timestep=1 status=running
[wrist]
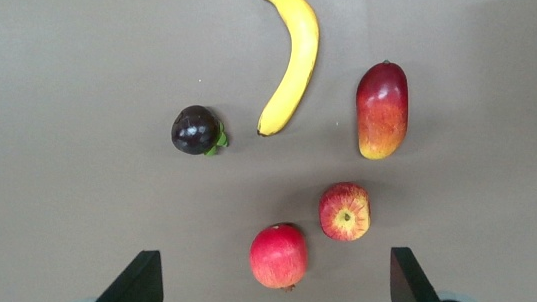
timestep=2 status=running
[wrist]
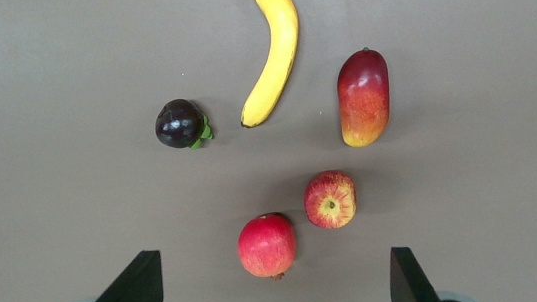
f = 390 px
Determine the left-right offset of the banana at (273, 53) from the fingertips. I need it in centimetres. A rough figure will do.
left: 3 cm
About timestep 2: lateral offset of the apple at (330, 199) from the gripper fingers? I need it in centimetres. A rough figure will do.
right: 4 cm
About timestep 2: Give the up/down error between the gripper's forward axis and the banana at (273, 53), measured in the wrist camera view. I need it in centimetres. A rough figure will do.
up: 11 cm
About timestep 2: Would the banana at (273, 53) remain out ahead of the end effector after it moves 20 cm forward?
yes
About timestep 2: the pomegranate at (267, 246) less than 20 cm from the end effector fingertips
no
